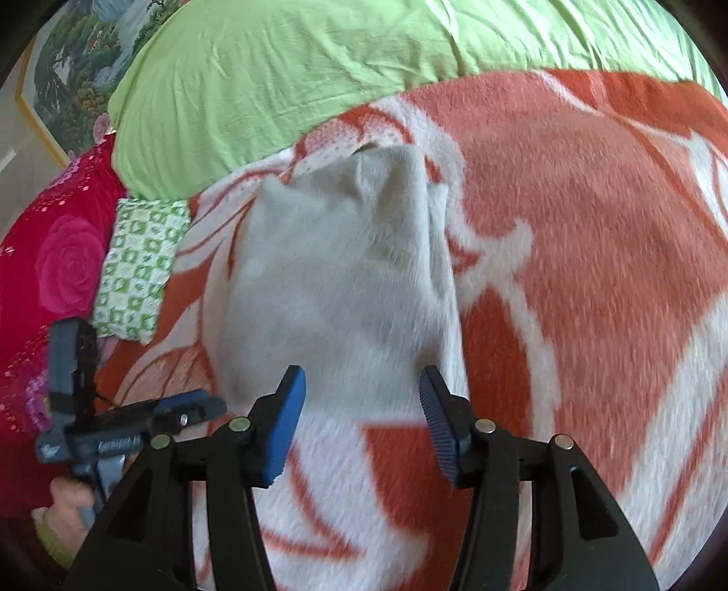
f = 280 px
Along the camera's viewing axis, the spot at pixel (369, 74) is 12 in out.
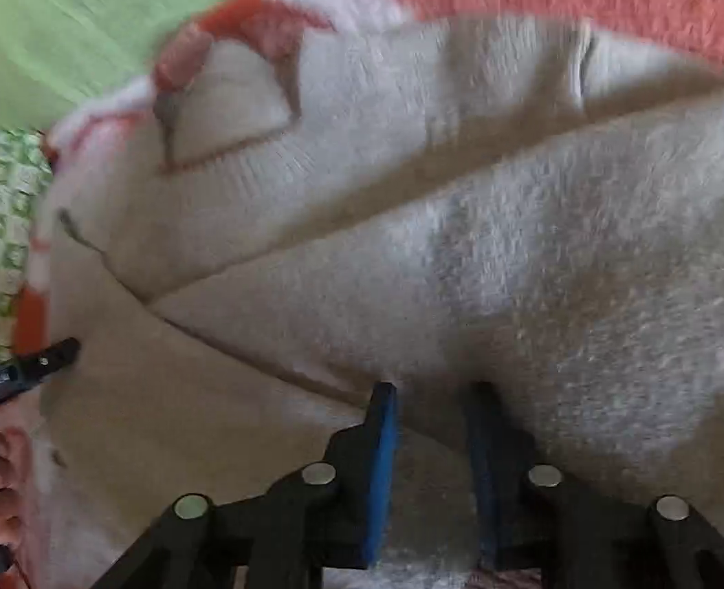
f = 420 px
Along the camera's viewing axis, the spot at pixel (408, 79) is 6 in out.
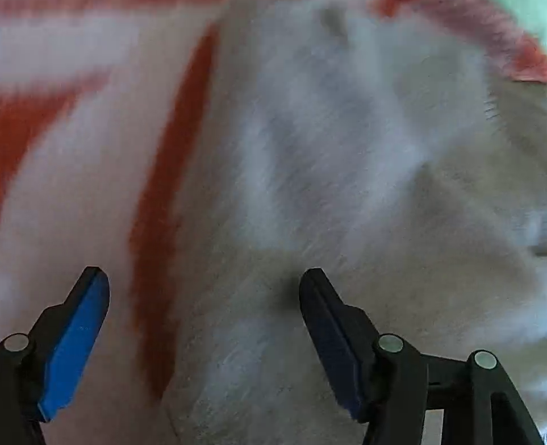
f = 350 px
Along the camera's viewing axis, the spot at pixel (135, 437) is 4 in out.
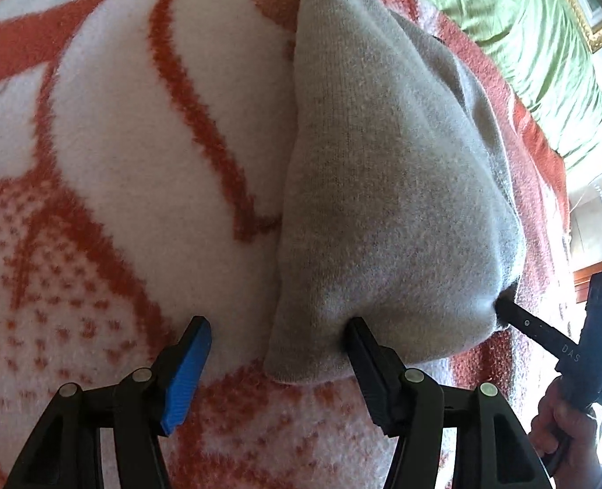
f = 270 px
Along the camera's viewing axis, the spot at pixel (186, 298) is 4 in out.
